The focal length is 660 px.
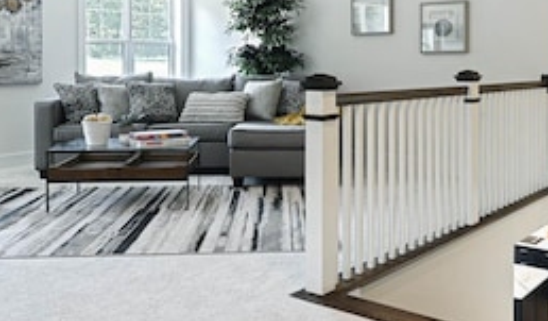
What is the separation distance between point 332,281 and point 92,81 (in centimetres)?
424

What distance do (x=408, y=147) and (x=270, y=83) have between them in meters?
3.21

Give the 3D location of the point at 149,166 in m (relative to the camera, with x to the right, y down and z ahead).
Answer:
(-0.83, 0.03, 4.66)

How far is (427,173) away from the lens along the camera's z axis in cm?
345

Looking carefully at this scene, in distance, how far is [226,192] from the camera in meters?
5.28

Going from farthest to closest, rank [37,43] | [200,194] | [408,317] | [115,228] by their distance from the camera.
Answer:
[37,43] → [200,194] → [115,228] → [408,317]

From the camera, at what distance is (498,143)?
4.01m

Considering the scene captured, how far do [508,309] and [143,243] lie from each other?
2.27m

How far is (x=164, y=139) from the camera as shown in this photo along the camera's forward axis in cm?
492

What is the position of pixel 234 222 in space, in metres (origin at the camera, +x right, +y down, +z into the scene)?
(-0.24, 0.38, 4.32)

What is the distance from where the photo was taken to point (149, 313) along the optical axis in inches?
113

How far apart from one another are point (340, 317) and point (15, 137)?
4.95 metres

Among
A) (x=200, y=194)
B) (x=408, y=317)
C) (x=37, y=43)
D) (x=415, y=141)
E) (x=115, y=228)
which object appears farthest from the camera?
(x=37, y=43)

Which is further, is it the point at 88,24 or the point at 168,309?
the point at 88,24

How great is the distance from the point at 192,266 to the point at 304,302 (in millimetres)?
785

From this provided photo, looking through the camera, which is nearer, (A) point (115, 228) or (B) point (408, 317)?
(B) point (408, 317)

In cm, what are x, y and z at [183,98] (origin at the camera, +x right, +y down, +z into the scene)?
(-88, -63, 665)

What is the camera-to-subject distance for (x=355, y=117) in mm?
3012

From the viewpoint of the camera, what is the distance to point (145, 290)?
3154 mm

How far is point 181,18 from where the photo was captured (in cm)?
801

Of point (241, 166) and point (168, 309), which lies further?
point (241, 166)

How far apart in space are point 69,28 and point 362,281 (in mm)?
5076

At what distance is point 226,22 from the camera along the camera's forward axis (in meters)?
7.69
